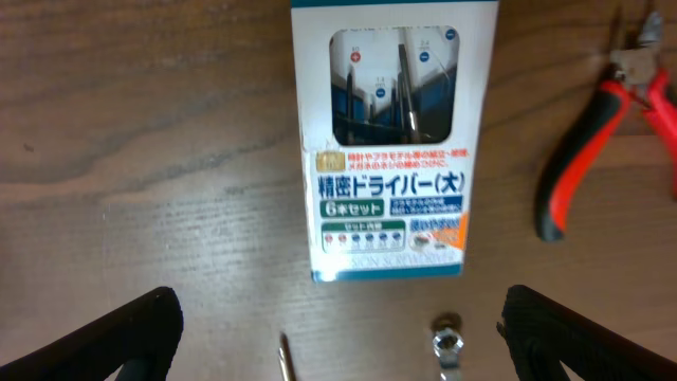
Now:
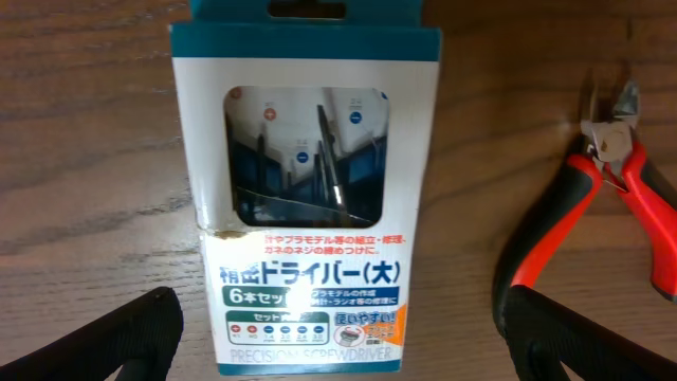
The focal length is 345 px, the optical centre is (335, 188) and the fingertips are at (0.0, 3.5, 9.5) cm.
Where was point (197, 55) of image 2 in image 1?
[310, 5]
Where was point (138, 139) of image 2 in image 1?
[243, 86]
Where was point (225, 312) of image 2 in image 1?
[321, 224]
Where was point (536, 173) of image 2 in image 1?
[572, 100]
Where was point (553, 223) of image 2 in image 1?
[588, 141]
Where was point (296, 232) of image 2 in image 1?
[382, 149]
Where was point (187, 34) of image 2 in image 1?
out of view
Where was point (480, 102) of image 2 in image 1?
[526, 39]
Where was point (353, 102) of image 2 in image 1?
[422, 43]
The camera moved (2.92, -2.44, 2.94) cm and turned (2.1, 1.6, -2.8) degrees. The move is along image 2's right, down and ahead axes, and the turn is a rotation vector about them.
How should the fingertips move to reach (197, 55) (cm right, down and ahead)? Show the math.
In image 1: (310, 5)
Lens distortion: small
Without the rotation = (310, 5) rotated by (-2.1, -1.6, 2.8) degrees = (309, 19)
Disparity in x = 309 - 197 = 112 px
Pixels from centre = 309 - 335 = -26 px
Depth = (focal length * move right - pixels from centre * move ahead) / disparity = (345 * 2.92 - (-26) * 2.94) / 112 = (1007.4 - (-76.44)) / 112 = 1083.84 / 112 = 9.7 cm
Right of the camera = (x - centre x) * depth / focal length = (197 - 335) * 9.7 / 345 = -3.9 cm
Down from the camera = (y - centre y) * depth / focal length = (55 - 188) * 9.7 / 345 = -3.7 cm
From the fingertips = (right, down, depth) - fingertips = (-3.9, -3.7, 9.7) - (0.0, 3.5, 9.5) = (-3.9, -7.2, 0.2) cm
If I closed now, would that point be between the fingertips? no
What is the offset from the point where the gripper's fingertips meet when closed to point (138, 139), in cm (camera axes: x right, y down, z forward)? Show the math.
In image 1: (243, 86)
Lens distortion: small
Without the rotation = (243, 86) rotated by (-2.1, -1.6, 2.8) degrees = (238, 94)
Disparity in x = 238 - 138 = 100 px
Pixels from centre = 238 - 335 = -97 px
Depth = (focal length * move right - pixels from centre * move ahead) / disparity = (345 * 2.92 - (-97) * 2.94) / 100 = (1007.4 - (-285.18)) / 100 = 1292.58 / 100 = 12.9 cm
Right of the camera = (x - centre x) * depth / focal length = (138 - 335) * 12.9 / 345 = -7.4 cm
Down from the camera = (y - centre y) * depth / focal length = (139 - 188) * 12.9 / 345 = -1.8 cm
From the fingertips = (right, down, depth) - fingertips = (-7.4, -1.8, 12.9) - (0.0, 3.5, 9.5) = (-7.4, -5.3, 3.4) cm
If I closed now, would that point be between the fingertips? no
